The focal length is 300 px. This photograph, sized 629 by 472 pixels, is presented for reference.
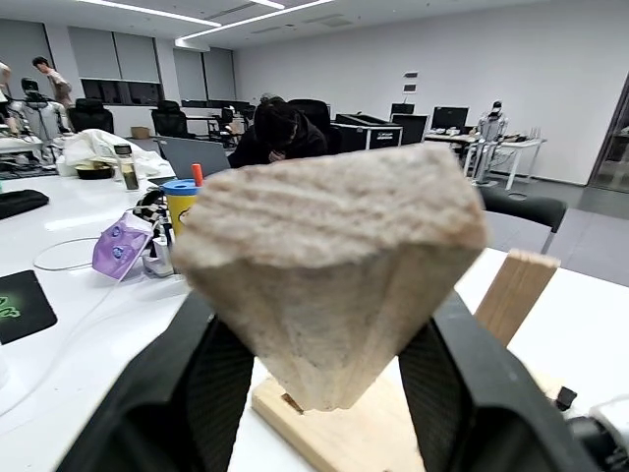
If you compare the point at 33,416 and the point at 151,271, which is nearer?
the point at 33,416

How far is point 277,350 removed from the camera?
75 millimetres

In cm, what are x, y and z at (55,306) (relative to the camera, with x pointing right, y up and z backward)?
(-47.9, -8.9, -53.6)

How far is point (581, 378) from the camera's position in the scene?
0.416 m

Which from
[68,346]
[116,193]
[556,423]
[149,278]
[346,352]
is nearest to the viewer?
[556,423]

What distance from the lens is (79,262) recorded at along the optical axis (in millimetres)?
678

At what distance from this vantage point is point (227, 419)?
70 mm

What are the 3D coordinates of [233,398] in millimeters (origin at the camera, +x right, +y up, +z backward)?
(-21, -35, -73)

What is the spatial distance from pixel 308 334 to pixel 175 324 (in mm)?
29

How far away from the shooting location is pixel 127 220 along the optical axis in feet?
1.988

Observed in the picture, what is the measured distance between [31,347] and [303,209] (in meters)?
0.603

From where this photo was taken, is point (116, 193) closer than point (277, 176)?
No

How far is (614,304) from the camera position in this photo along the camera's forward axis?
1.904 feet

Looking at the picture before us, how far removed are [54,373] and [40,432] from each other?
9.8 cm

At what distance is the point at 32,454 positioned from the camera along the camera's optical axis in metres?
0.305

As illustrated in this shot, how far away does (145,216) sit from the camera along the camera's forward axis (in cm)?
64.3

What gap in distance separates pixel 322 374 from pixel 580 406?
465mm

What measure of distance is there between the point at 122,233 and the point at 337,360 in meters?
0.649

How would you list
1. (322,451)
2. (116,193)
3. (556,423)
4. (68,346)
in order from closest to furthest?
(556,423)
(322,451)
(68,346)
(116,193)

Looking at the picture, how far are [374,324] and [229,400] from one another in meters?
0.040

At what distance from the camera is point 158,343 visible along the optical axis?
60 millimetres

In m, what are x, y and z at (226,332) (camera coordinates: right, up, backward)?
(-0.021, -0.017, -0.068)

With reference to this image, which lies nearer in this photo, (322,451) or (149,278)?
(322,451)
